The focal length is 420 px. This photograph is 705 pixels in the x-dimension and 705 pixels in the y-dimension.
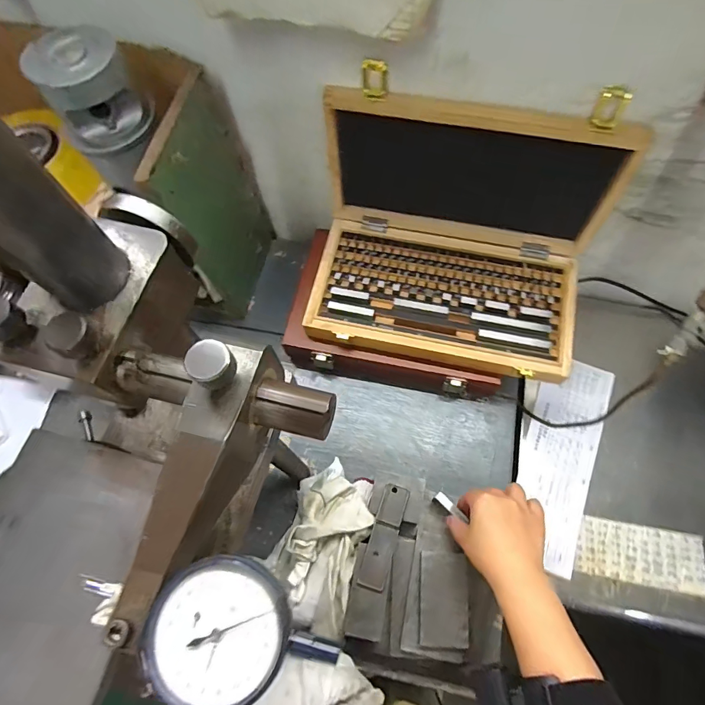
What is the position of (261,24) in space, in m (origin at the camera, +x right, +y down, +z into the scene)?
(-0.078, -0.287, 0.382)

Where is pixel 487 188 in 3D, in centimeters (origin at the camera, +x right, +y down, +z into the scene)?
(20.2, -24.3, 62.1)

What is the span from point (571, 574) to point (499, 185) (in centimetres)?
54.6

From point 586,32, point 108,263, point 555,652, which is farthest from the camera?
point 586,32

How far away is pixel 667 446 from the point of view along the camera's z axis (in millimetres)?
590

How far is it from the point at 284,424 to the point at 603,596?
547mm

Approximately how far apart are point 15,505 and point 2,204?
171 mm

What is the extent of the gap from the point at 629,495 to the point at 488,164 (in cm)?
52.1

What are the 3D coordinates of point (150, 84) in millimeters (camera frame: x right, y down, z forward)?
(-198, -265, 435)

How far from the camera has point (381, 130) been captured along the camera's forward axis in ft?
1.903

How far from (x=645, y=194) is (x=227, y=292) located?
56.2cm

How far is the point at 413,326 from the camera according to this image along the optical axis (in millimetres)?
545

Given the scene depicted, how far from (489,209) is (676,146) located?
0.802 feet

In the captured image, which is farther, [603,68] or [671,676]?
[671,676]

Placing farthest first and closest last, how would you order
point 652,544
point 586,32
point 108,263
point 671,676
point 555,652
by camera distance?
point 671,676 → point 652,544 → point 586,32 → point 555,652 → point 108,263

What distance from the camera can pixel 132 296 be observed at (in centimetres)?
22.5

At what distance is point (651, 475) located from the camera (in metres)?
0.584

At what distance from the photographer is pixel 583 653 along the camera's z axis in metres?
0.314

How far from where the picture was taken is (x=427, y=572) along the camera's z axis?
17.79 inches

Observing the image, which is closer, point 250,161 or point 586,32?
point 586,32

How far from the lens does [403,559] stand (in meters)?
0.471

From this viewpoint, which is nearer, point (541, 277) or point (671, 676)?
point (541, 277)

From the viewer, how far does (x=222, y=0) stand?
36.4 centimetres
